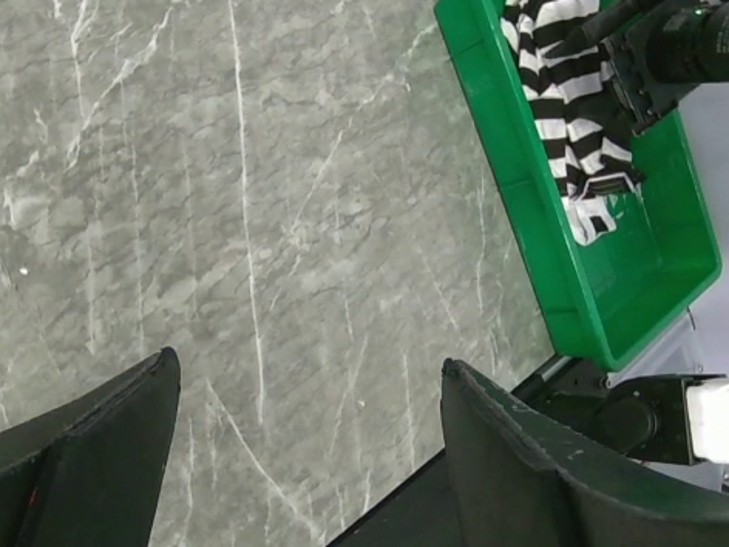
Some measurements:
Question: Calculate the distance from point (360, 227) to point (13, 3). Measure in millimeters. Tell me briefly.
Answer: The Euclidean distance from point (360, 227) to point (13, 3) measures 265 millimetres.

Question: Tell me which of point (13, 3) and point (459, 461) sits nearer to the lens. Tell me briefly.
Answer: Comparing point (13, 3) and point (459, 461), the smaller distance from the camera belongs to point (459, 461).

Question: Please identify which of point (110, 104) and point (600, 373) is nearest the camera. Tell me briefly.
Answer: Looking at point (110, 104) and point (600, 373), the camera sits closer to point (110, 104).

